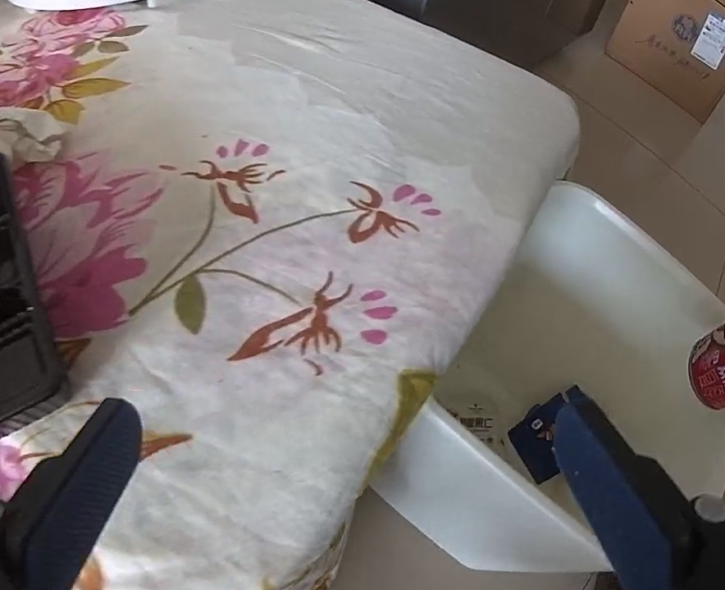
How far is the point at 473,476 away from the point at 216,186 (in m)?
0.195

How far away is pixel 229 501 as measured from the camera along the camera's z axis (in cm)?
15.2

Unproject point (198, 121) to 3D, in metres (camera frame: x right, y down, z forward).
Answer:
(-0.088, -0.093, 0.249)

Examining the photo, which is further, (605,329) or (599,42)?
(599,42)

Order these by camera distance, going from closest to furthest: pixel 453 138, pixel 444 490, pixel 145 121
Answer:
pixel 145 121 < pixel 453 138 < pixel 444 490

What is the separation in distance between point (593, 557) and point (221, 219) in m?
0.253

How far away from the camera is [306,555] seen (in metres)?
0.150

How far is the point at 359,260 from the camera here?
215 mm

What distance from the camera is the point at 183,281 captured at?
195mm

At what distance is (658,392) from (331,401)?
34.9 centimetres

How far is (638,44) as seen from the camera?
99.2 cm

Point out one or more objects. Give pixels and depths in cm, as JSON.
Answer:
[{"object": "floral tabletop", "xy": [285, 93], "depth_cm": 27.4}]

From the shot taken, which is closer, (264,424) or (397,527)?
(264,424)

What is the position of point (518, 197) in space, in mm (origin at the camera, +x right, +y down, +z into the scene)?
(83, -51, 255)

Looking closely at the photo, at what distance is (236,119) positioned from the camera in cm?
25.4

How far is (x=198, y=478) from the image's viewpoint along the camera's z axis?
0.506 ft

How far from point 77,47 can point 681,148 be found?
1109 millimetres

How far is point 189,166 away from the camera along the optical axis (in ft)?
0.754
